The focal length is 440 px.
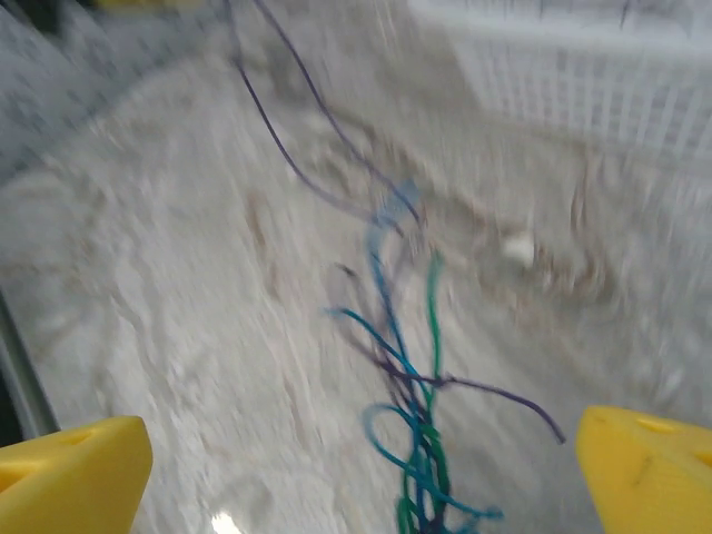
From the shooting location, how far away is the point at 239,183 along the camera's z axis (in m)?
0.386

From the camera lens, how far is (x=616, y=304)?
23.5cm

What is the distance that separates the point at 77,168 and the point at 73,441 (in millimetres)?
505

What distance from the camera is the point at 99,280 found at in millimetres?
370

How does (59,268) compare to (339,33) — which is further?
(339,33)

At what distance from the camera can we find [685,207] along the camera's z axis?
0.253 metres

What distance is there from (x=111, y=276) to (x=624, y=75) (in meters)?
0.393

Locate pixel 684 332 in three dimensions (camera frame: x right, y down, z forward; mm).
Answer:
(166, 33, 218)

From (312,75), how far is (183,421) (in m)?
0.350

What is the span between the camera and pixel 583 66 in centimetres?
23.2

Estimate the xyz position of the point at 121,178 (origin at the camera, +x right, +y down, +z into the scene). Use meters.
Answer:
(-0.244, -0.092, 0.447)

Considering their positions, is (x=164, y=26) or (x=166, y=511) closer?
(x=166, y=511)

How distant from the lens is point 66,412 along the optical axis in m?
0.305

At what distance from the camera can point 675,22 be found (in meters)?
0.186

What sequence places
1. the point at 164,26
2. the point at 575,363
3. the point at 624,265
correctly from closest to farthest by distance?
the point at 575,363 → the point at 624,265 → the point at 164,26

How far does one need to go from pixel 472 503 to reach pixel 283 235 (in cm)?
22.0

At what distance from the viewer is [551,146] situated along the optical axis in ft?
1.005
